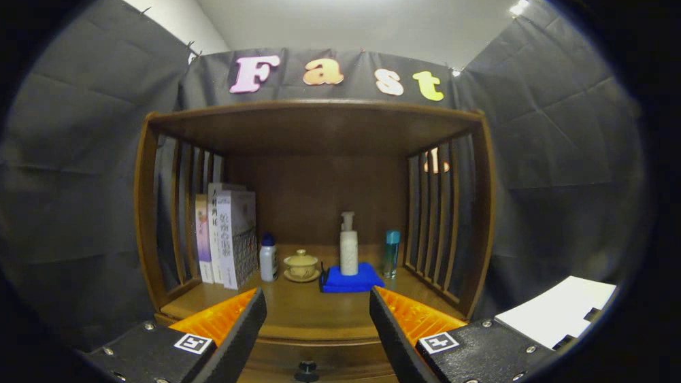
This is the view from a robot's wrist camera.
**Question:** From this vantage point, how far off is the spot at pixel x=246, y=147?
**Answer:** 49.4 centimetres

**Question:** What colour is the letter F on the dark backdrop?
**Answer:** Pink

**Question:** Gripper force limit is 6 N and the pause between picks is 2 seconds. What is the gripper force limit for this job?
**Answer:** The gripper force limit is 6 N.

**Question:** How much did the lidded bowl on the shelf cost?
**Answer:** Can't tell from the photo

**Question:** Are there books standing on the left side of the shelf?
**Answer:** Yes, several books are standing upright on the left side.

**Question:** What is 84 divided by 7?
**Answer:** 12

